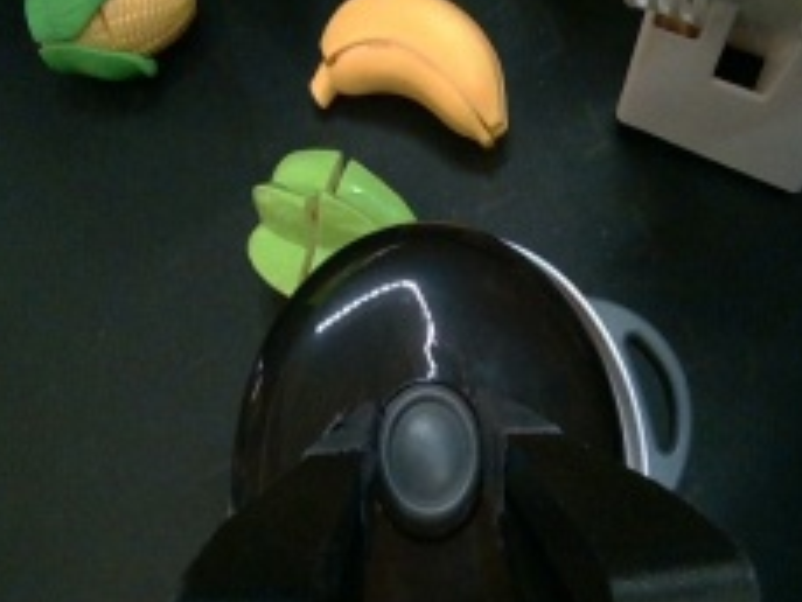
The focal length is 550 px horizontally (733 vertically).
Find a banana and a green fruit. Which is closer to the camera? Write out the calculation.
Banana: at (418, 61), depth ~ 22.3 cm
Green fruit: at (316, 208), depth ~ 20.2 cm
Comparison: 20.2 < 22.3
Answer: green fruit
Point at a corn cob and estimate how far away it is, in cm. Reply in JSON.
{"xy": [113, 5], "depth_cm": 24.6}
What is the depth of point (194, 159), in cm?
25.7
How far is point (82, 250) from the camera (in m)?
0.256
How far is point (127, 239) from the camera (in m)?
0.253
